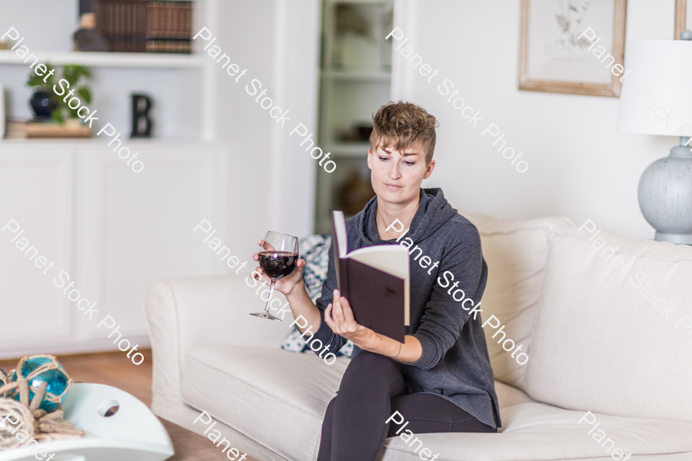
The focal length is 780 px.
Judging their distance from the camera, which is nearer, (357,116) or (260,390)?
(260,390)

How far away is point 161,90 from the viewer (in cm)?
412

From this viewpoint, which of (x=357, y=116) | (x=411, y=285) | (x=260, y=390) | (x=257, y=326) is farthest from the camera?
(x=357, y=116)

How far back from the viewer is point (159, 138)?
3.98 metres

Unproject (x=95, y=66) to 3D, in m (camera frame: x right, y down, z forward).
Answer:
(-1.26, -0.82, 3.89)

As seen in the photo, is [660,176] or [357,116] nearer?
[660,176]

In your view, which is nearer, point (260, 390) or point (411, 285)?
point (411, 285)

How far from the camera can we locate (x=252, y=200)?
154 inches

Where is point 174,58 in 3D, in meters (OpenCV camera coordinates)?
(-0.86, -0.86, 3.89)

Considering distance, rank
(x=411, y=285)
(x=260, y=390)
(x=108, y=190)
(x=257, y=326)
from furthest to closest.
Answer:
(x=108, y=190) > (x=257, y=326) > (x=260, y=390) > (x=411, y=285)

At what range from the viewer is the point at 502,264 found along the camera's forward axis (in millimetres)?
2201

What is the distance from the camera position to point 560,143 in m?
2.59

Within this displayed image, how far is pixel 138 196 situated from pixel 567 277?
7.58 feet

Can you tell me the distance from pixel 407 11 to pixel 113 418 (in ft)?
7.08

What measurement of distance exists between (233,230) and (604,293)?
7.84ft

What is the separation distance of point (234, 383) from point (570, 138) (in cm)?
134

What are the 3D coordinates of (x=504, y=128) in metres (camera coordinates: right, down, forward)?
(0.58, -0.37, 2.84)

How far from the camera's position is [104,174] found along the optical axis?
359cm

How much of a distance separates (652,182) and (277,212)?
7.14ft

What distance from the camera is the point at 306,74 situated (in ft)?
12.7

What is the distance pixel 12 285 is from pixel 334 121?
1.94 m

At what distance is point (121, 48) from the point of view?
12.5 ft

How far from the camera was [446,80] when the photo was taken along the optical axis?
307 centimetres
